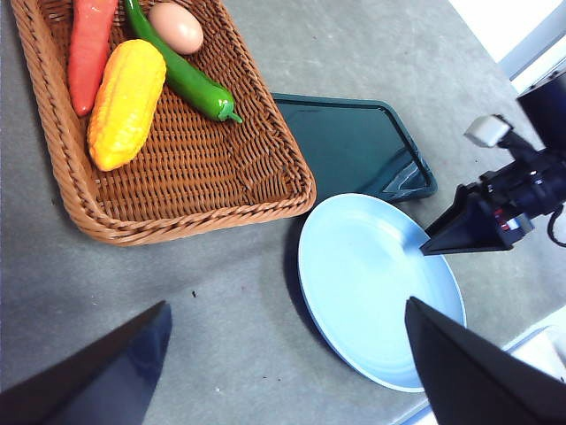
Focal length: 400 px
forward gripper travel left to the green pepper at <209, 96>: 28.8 centimetres
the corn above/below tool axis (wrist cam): 4.8 centimetres up
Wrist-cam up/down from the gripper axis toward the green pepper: Up
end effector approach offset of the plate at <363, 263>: 27.4 centimetres
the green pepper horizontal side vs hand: Left
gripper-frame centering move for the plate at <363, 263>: 7.6 centimetres right, 12.7 centimetres down
